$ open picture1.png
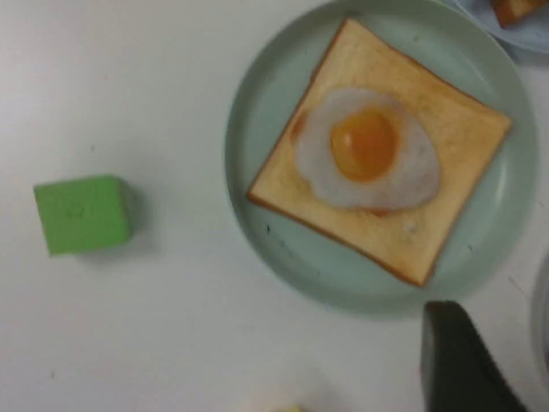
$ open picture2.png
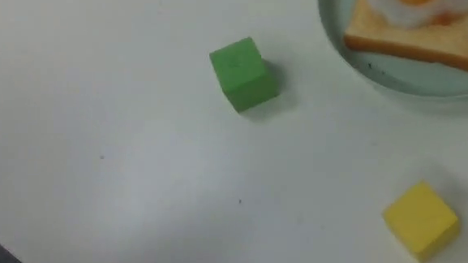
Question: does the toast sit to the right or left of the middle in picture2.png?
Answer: right

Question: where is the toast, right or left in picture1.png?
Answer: right

